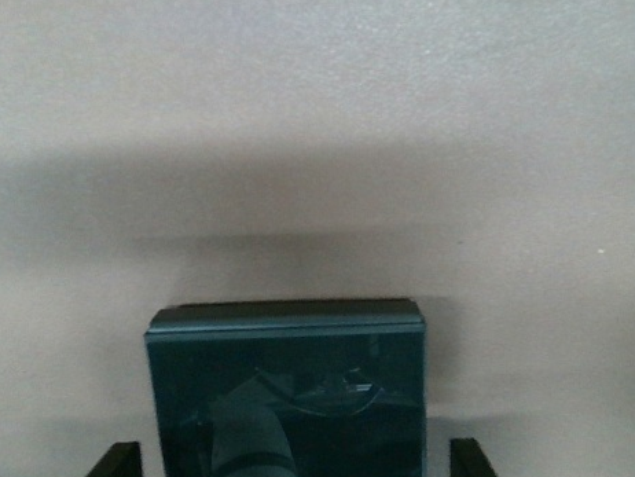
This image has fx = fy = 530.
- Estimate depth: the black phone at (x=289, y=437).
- approximately 132 millimeters
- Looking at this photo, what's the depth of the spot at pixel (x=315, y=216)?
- approximately 139 millimeters
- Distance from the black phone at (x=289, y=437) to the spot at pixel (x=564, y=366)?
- approximately 78 millimeters
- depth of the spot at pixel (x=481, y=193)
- approximately 135 millimeters
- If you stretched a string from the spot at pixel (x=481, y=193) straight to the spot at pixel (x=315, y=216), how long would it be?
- approximately 43 millimeters
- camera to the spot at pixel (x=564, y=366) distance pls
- approximately 145 millimeters
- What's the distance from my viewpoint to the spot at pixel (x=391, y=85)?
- approximately 130 millimeters
